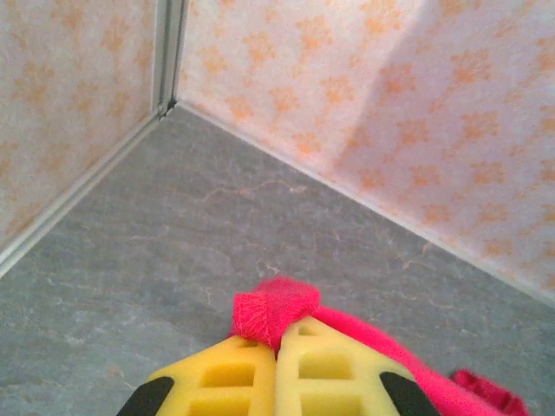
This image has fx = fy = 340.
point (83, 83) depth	0.446 metres
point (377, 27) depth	0.464 metres
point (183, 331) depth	0.429 metres
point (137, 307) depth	0.427 metres
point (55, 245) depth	0.436 metres
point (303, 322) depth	0.083 metres
